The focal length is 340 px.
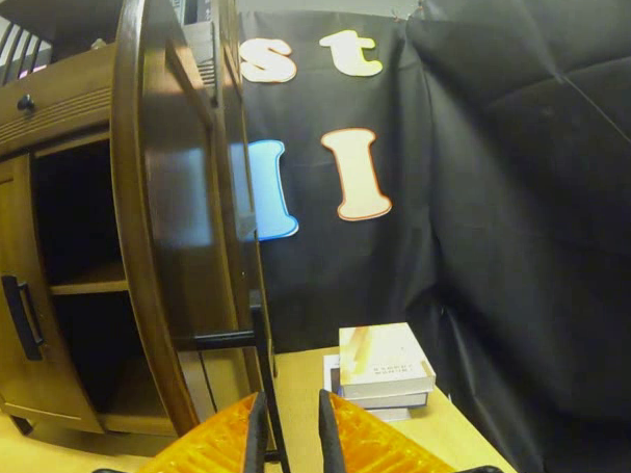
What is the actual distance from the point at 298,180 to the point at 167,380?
3.069 ft

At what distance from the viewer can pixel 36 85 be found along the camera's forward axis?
319 mm

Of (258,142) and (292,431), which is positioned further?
(258,142)

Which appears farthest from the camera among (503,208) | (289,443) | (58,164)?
(503,208)

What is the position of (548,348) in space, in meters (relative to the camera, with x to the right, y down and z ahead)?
(0.527, 0.270, 0.573)

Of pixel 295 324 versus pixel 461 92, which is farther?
pixel 295 324

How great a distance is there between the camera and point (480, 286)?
2.681ft

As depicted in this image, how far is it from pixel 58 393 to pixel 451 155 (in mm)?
1130

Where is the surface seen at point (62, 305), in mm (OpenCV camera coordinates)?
(-389, 115, 398)

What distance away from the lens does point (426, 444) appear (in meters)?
0.45

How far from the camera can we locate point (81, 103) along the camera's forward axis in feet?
1.10

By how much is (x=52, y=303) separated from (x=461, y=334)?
1.04m

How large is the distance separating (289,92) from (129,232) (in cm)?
107.4

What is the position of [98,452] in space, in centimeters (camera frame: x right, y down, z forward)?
(-40.7, 46.3, 40.2)

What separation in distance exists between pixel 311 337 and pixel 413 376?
54.1 cm

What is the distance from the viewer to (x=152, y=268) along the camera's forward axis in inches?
3.85

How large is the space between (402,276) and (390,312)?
5.76 inches

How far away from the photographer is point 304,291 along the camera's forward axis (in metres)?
1.01

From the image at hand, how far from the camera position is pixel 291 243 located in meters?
1.00

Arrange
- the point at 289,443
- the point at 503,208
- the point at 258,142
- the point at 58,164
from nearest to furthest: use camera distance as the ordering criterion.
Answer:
1. the point at 58,164
2. the point at 289,443
3. the point at 503,208
4. the point at 258,142

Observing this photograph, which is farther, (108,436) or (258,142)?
(258,142)

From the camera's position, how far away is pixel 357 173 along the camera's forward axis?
102.1 centimetres

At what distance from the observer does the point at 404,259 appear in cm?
106.1
